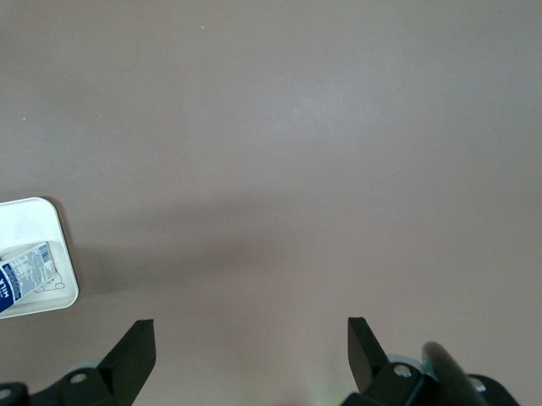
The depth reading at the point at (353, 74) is 0.574 m.
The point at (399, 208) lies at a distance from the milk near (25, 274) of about 0.666 m.
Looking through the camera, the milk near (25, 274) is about 0.547 m away.
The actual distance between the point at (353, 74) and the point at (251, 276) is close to 0.415 m.
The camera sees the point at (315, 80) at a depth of 0.575 m.
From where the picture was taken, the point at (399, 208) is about 0.613 m away.
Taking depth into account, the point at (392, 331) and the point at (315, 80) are 0.506 m apart.
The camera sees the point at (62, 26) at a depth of 0.560 m.
